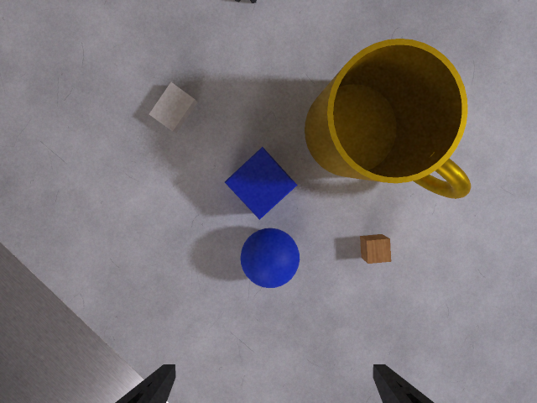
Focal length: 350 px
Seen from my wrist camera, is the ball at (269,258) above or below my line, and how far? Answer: up 0.010 m
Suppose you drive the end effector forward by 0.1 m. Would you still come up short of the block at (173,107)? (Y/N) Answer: Y
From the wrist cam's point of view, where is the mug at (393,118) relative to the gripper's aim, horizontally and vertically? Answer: right 0.090 m; up 0.106 m
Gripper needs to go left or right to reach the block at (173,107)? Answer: left
